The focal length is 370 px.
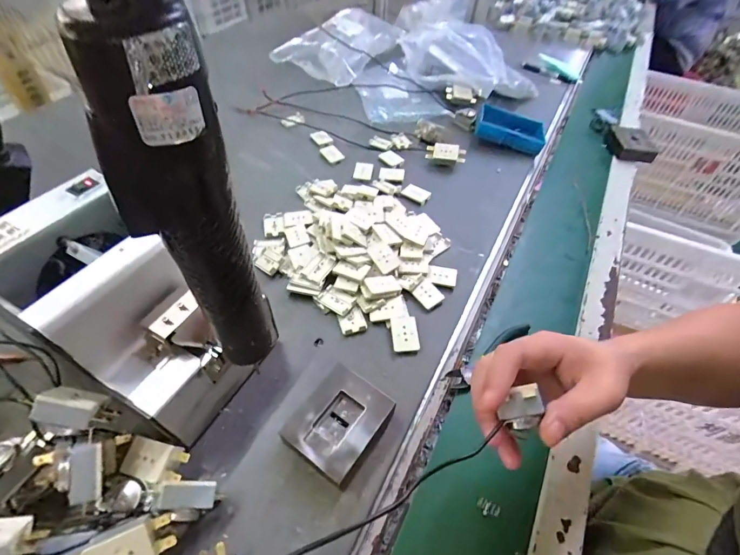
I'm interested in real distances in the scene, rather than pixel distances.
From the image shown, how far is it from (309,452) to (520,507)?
0.19m

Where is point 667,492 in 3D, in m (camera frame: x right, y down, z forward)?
(0.272, 0.196, 0.341)

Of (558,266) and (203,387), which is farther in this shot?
(558,266)

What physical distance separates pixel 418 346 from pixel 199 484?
22.1cm

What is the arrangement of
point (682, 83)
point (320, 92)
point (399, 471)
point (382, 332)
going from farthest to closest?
point (682, 83) > point (320, 92) > point (382, 332) > point (399, 471)

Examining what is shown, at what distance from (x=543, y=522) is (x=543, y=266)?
1.017 ft

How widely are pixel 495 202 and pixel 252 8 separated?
1999 mm

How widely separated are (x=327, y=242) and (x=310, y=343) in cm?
12.3

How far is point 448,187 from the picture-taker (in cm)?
54.8

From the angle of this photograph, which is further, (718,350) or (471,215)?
(471,215)

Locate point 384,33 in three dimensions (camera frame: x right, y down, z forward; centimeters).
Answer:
(3.1, -51.2, 78.5)

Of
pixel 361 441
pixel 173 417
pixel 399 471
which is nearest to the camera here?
pixel 173 417

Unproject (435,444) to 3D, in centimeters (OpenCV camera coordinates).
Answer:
(6.5, 16.8, 37.6)

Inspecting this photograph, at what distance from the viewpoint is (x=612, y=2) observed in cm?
138.8

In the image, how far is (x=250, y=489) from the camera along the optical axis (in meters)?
0.30

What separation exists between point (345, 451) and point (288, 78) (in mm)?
678

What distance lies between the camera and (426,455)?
0.37m

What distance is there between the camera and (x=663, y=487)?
1.142 feet

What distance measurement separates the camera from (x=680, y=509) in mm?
310

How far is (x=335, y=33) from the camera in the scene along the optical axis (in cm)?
72.2

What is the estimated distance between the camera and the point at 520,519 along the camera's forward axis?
0.32 metres

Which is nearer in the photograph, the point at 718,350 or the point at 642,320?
the point at 718,350

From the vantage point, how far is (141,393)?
268 millimetres
